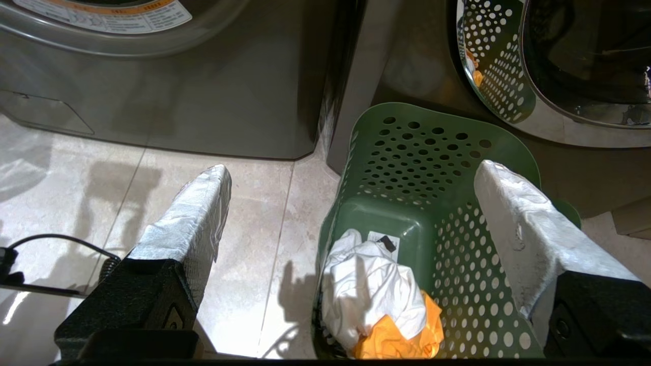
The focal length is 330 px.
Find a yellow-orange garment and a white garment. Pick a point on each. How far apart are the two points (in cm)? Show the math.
Yellow-orange garment: at (385, 344), depth ~ 48.3 cm
White garment: at (369, 287), depth ~ 52.1 cm
Gap across the image ~ 7.5 cm
Depth gap = 52.1 - 48.3 = 3.8 cm
Total distance = sqrt(gap across the image**2 + depth gap**2) = sqrt(7.5**2 + 3.8**2) = 8.4 cm
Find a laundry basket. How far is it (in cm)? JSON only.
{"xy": [419, 148], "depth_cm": 54.1}
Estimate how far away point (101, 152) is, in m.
0.713
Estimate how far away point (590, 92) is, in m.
0.416
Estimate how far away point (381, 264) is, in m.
0.551
